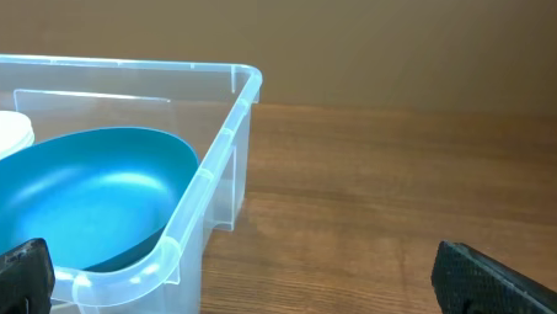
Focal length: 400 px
How far must the end effector move forward until its tips are level with the blue bowl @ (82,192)? A rough figure will do.

24 centimeters

Must the end effector translate rightward to align with the blue bowl?

No

how much distance between gripper fingers and the container @ (189,100)
A rough figure will do.

32 centimeters

